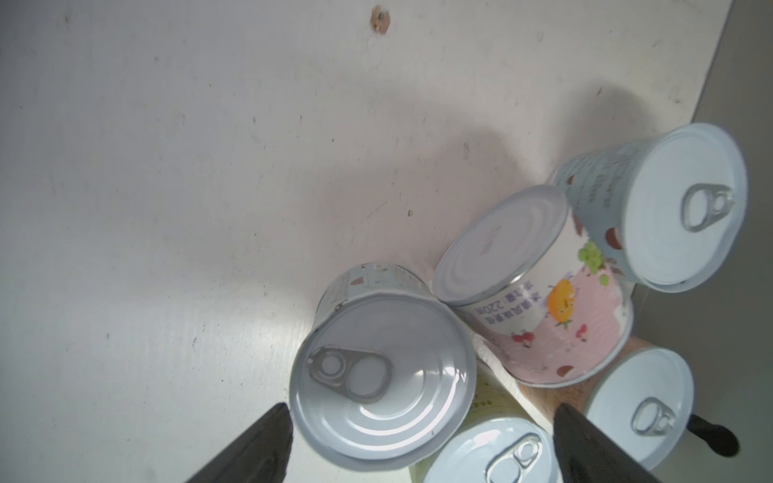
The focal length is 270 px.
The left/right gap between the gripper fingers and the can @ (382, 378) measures 0.01 meters left.
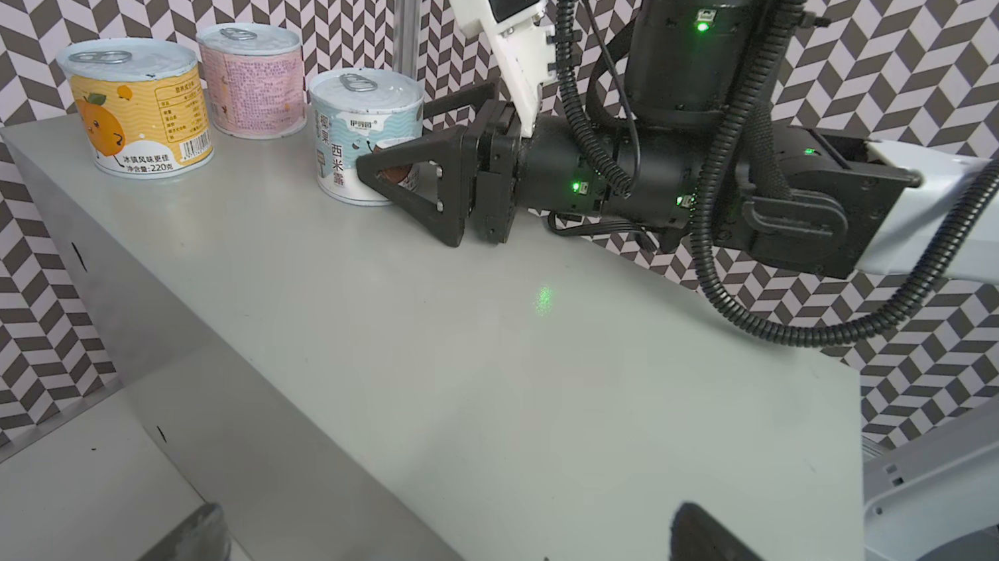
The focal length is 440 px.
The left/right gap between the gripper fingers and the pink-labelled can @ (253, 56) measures 0.13 meters left.
